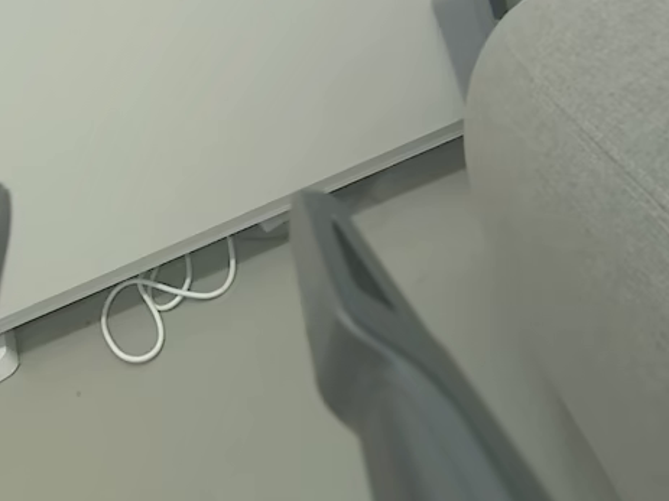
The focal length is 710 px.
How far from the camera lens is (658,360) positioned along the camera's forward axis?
1.019 ft

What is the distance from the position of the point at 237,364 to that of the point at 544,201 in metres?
0.48

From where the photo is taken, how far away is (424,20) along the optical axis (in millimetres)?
756

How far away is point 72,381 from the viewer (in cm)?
85.3

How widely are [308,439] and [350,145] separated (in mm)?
326

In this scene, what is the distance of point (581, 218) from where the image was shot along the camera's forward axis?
1.161ft

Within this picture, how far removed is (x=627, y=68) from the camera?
0.36 m

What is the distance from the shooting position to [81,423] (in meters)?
0.80

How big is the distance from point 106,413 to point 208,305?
17.7 centimetres

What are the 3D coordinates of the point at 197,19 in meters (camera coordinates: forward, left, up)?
(0.689, 0.136, 0.234)

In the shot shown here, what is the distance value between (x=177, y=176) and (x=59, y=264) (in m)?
0.19

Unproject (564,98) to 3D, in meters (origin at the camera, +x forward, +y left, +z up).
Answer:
(0.382, -0.111, 0.077)

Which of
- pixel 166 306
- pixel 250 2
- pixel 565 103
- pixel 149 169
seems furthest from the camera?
pixel 166 306

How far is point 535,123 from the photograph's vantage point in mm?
397

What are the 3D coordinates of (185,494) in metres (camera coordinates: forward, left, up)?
(0.694, 0.145, -0.236)

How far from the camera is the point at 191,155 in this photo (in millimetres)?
782

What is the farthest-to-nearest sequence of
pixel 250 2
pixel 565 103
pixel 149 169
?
1. pixel 149 169
2. pixel 250 2
3. pixel 565 103

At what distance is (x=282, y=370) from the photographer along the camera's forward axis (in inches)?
30.10

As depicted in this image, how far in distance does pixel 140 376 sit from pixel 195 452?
0.473 ft

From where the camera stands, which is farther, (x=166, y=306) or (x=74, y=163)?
(x=166, y=306)

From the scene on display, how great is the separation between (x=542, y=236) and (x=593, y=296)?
0.05 meters

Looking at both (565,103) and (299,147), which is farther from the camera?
(299,147)
